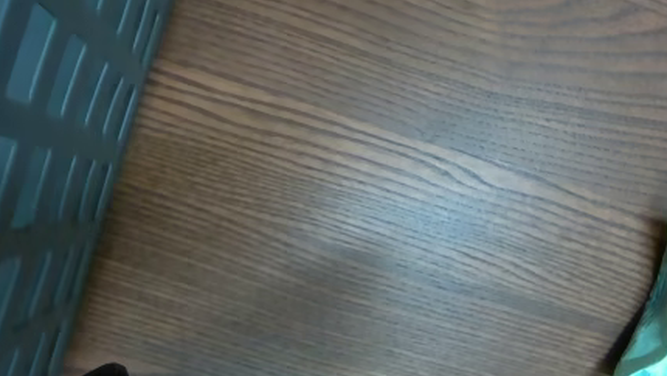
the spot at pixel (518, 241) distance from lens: 28.9 centimetres.
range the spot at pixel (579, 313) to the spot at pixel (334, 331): 14.8 centimetres.
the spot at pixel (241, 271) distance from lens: 28.7 centimetres.
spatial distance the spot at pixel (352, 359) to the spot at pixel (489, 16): 21.7 centimetres.
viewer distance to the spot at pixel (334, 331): 28.5 centimetres.
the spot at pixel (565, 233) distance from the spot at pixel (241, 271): 19.1 centimetres.
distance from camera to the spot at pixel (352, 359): 28.4 centimetres.
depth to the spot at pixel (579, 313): 28.6 centimetres.
